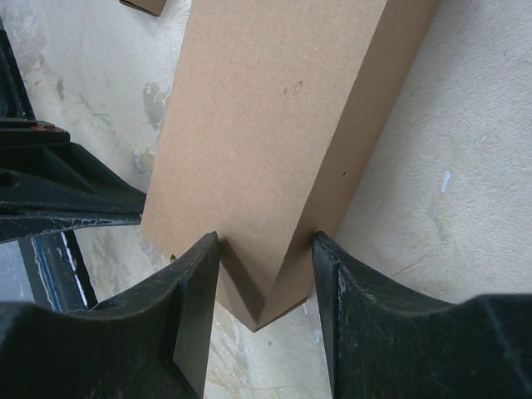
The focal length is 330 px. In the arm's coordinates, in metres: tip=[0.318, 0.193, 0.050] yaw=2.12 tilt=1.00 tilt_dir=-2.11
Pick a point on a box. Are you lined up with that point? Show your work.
Box: pixel (287, 85)
Spot straight below the gripper: (269, 238)
Error right in the picture ≈ 0.019 m
Error up in the picture ≈ 0.062 m
Picture right, in the arm's axes = (cos(yaw), sin(yaw)) = (cos(2.12), sin(2.12)) = (-0.522, 0.853)
Picture up, in the arm's axes = (-sin(yaw), cos(yaw)) = (-0.853, -0.522)
Move = error right · picture right + error up · picture up = 0.019 · (-0.522, 0.853) + 0.062 · (-0.853, -0.522) = (-0.063, -0.016) m
Goal = tip + move = (0.318, 0.193) + (-0.063, -0.016) = (0.255, 0.177) m
Length of the move = √((-0.063)² + (-0.016)²) = 0.065 m
Lined up (within 0.02 m)? 0.065 ≥ 0.02, so no
